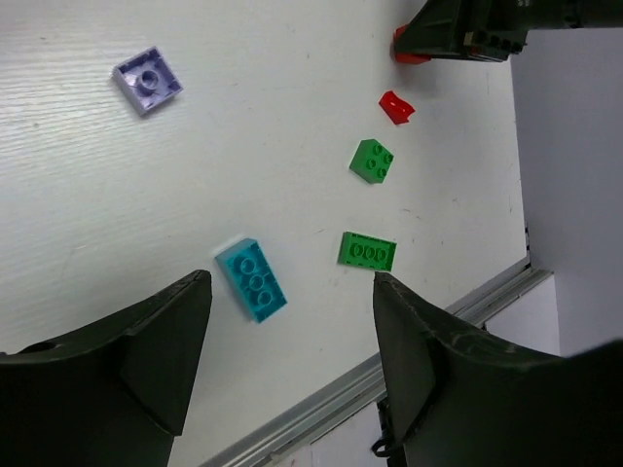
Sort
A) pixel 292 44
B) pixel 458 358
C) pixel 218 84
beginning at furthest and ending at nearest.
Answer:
1. pixel 292 44
2. pixel 218 84
3. pixel 458 358

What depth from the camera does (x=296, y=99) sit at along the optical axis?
33.9cm

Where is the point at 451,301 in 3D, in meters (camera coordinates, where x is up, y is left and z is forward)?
(-0.081, -0.187, 0.486)

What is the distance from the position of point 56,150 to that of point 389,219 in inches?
12.04

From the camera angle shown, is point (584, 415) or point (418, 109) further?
point (418, 109)

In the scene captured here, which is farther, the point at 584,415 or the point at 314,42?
the point at 314,42

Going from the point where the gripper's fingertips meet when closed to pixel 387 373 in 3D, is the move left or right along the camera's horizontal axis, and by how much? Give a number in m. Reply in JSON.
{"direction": "right", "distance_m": 0.032}

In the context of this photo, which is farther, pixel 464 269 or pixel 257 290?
pixel 464 269

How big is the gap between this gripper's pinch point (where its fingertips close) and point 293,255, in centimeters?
20.4

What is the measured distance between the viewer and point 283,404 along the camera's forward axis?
1.198 feet

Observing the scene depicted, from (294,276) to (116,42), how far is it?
0.230 m

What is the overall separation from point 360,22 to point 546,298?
51.4 cm

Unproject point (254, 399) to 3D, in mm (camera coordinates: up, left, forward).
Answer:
(-148, 45, 347)

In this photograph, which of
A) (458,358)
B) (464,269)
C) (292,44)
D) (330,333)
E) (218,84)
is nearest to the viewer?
(458,358)

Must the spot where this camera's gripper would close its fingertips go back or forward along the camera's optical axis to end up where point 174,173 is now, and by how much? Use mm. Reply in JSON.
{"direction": "forward", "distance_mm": 140}

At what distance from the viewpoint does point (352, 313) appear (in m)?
0.399

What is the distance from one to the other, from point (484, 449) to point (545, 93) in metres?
0.607

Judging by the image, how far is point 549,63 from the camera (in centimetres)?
51.4

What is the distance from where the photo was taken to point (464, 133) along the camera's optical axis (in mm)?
467

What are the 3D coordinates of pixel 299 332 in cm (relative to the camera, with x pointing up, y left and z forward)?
(-9.1, 0.5, 36.5)

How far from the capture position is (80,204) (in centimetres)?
25.9

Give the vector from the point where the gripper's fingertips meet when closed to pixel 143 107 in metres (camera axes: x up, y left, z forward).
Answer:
(0.105, 0.103, 0.107)

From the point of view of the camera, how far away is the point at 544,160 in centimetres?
56.1

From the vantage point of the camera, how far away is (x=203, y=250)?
30.8cm

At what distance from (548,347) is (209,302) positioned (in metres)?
0.675

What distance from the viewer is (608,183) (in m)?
0.509

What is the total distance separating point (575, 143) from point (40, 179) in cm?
62.0
